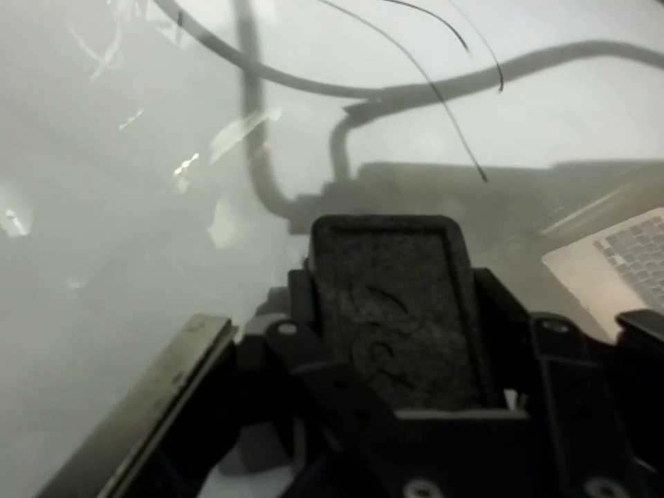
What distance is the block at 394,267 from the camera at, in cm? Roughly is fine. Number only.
15
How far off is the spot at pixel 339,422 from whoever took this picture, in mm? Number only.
86
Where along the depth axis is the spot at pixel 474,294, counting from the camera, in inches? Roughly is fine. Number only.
6
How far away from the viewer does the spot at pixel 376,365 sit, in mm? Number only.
135
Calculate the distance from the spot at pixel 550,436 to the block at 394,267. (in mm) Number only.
76
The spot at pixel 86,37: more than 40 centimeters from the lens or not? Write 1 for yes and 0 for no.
0
